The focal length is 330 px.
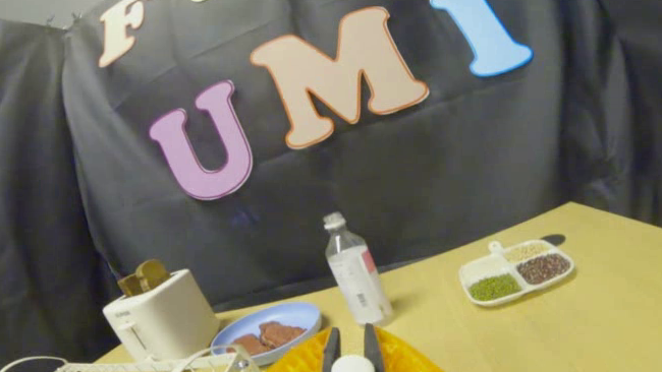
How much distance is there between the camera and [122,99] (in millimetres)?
894

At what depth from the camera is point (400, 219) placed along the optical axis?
763mm

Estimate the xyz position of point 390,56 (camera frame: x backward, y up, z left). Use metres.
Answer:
(-0.724, 0.353, -0.134)

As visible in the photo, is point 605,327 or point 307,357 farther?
point 605,327

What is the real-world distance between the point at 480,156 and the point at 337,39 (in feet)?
1.533

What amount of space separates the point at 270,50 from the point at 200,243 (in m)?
0.629

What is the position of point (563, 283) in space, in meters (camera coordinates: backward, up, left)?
(-0.341, -0.144, -0.303)

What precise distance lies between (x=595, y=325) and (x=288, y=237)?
0.710 metres

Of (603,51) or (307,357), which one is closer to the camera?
(307,357)

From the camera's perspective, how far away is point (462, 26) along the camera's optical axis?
67.0 cm

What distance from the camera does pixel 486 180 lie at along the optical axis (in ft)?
2.253

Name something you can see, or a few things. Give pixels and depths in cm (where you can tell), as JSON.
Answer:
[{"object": "blue plate", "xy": [290, 314], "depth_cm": 56.6}, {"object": "cream toaster", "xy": [162, 316], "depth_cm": 46.2}, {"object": "bare tabletop", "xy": [644, 361]}, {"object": "clear bottle", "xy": [359, 271]}]

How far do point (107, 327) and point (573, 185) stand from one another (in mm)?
1387

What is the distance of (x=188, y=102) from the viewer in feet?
2.779

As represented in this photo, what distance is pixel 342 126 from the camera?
76.7cm

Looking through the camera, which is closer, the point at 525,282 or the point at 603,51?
the point at 525,282

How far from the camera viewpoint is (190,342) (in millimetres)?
486

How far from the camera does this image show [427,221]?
747 millimetres
